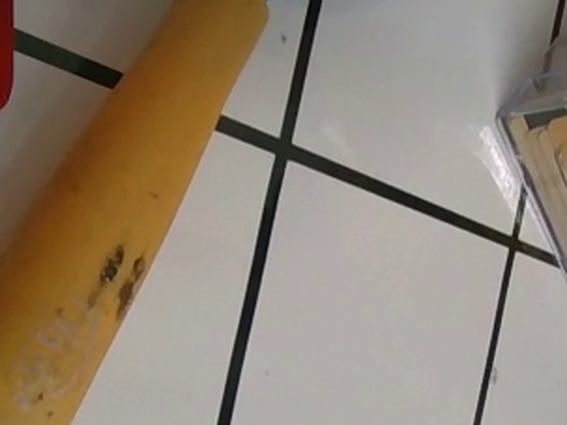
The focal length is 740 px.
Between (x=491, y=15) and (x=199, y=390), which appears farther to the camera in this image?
(x=491, y=15)

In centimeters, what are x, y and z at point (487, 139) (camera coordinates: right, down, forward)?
(6.4, -2.2, 23.0)

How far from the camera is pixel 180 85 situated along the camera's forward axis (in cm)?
14.0

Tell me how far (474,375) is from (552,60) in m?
0.106

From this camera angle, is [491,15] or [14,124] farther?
[491,15]

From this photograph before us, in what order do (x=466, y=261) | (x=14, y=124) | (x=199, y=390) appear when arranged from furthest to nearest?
1. (x=466, y=261)
2. (x=199, y=390)
3. (x=14, y=124)

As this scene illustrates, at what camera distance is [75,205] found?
12.9 centimetres

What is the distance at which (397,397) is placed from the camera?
0.689 feet

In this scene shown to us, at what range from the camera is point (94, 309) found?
12.8 centimetres

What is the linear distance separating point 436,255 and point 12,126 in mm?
125

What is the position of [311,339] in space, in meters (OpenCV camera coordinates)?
(0.007, 0.033, 0.189)

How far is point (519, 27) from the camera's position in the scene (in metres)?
0.238

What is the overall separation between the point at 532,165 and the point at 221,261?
0.385 ft

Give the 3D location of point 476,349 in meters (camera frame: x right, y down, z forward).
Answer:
(0.062, 0.044, 0.231)

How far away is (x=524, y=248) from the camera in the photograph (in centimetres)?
24.5

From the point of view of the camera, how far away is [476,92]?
0.226 metres

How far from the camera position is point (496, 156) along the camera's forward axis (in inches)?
9.19

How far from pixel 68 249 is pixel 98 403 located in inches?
1.71

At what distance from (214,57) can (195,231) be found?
0.136 feet

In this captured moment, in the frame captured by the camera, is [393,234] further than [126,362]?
Yes

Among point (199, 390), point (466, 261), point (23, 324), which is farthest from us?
point (466, 261)

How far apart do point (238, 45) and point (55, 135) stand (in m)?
0.039

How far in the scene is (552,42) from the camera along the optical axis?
0.251 m
